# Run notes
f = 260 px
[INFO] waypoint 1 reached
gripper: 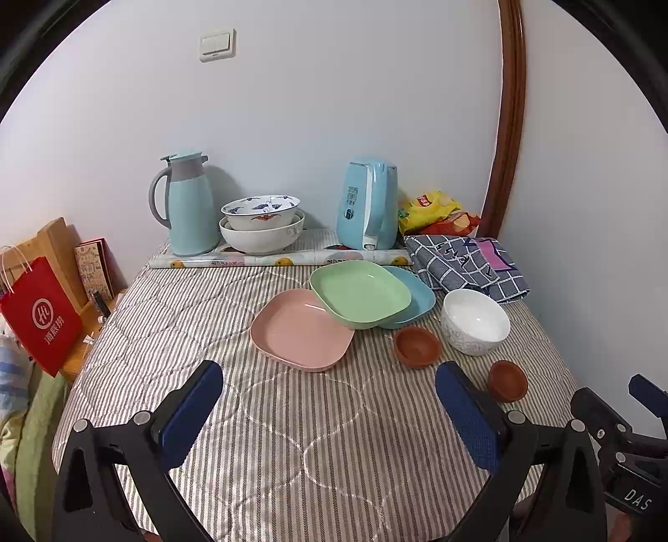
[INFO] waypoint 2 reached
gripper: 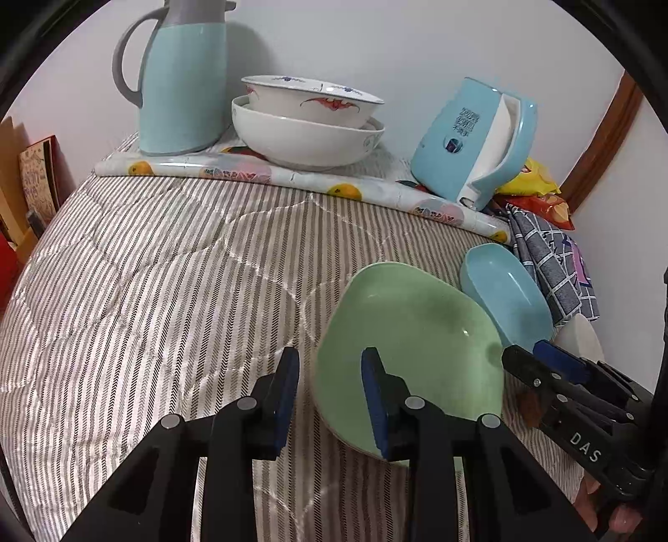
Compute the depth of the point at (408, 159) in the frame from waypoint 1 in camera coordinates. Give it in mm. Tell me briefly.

Close to 602mm.

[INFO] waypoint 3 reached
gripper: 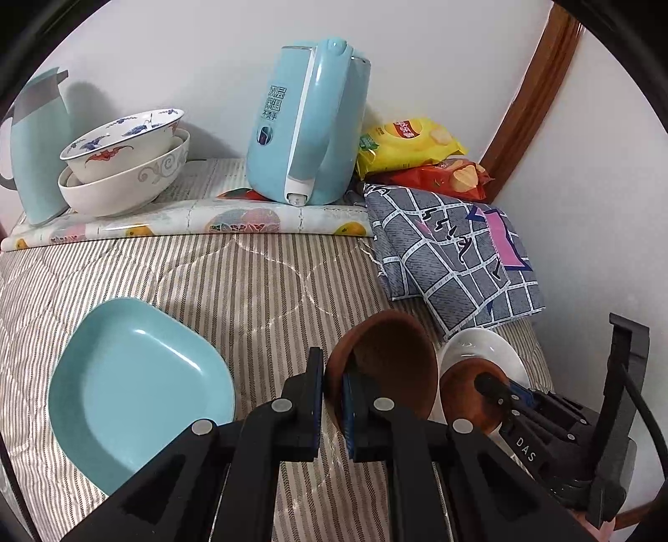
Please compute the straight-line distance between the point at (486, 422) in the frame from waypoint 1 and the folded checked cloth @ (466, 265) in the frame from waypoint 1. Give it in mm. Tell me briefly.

Roughly 505mm in a straight line.

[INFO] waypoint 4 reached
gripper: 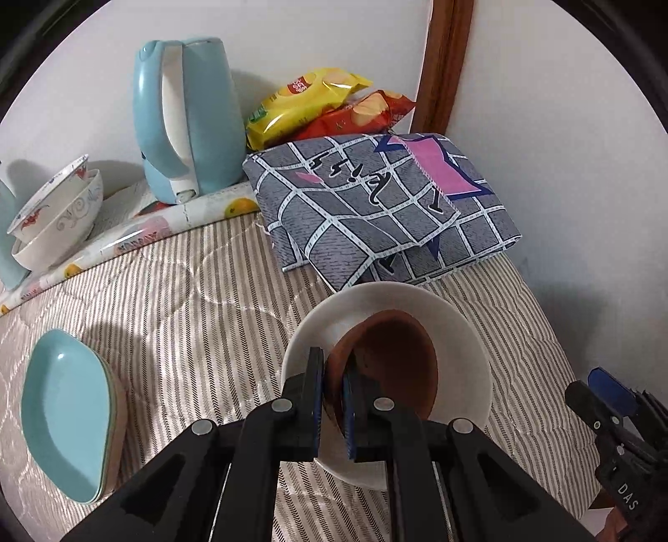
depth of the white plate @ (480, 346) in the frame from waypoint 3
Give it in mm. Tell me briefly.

Around 204mm.

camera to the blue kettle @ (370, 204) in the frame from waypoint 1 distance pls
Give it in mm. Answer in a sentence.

That's 502mm.

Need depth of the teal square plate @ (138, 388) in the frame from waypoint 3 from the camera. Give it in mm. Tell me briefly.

Around 143mm.

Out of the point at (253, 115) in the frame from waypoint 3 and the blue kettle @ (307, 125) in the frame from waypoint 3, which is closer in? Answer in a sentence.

The blue kettle @ (307, 125) in the frame from waypoint 3 is nearer.

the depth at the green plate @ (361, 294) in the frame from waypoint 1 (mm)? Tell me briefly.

Around 416mm.

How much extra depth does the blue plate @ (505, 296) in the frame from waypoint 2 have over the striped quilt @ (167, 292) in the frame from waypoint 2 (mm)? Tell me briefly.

Estimated 91mm.

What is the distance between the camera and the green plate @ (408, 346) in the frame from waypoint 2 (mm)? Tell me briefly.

Maybe 180mm.

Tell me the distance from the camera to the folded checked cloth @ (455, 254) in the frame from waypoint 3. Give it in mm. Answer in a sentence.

Its depth is about 280mm.

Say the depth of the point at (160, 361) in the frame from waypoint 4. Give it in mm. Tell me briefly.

About 175mm from the camera.

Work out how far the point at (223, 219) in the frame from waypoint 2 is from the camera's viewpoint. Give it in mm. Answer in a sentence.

I'd say 223mm.

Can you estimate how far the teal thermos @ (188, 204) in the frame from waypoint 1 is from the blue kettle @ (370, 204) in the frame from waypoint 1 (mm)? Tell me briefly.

Best guess: 394mm.

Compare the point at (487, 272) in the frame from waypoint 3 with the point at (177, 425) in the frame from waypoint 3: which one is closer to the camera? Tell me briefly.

The point at (177, 425) in the frame from waypoint 3.

